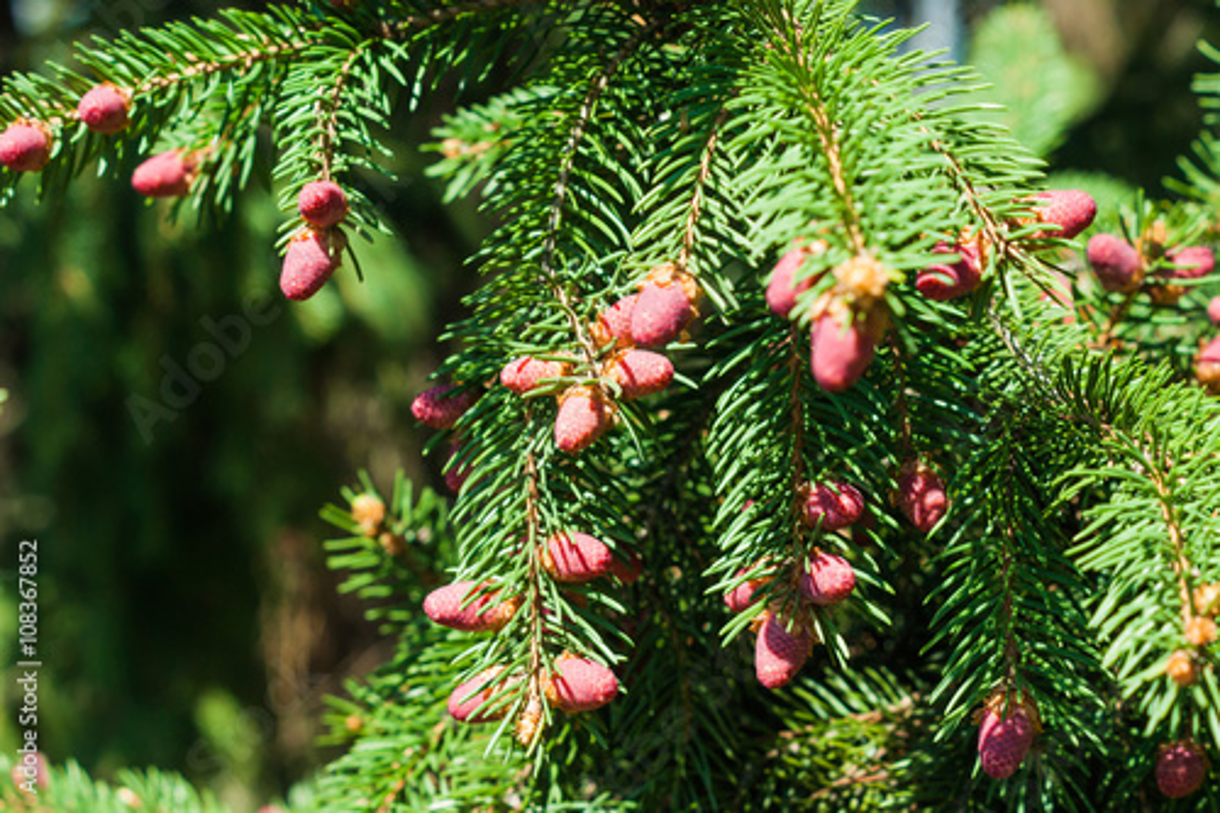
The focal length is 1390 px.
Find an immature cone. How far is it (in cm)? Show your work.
Position in the image: (469, 611)
Edges: (425, 604), (516, 611)
Apparent size = sqrt((516 - 425)^2 + (611 - 604)^2) = 91 px
Physical size: about 1.9 cm
Distance = focal length * physical size / apparent size = 1390 * 1.9 / 91 = 29.0 cm
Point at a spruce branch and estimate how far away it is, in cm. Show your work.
Position in the image: (699, 191)
Edges: (679, 269), (721, 108)
Apparent size = sqrt((721 - 679)^2 + (269 - 108)^2) = 166 px
Physical size: about 3.7 cm
Distance = focal length * physical size / apparent size = 1390 * 3.7 / 166 = 31.0 cm
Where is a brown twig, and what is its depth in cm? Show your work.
Position in the image: (564, 189)
Edges: (586, 362), (635, 32)
Apparent size = sqrt((635 - 586)^2 + (362 - 32)^2) = 334 px
Physical size: about 8.0 cm
Distance = focal length * physical size / apparent size = 1390 * 8.0 / 334 = 33.3 cm
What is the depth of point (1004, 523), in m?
0.30
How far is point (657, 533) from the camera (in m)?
0.35
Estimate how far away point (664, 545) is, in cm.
35.7
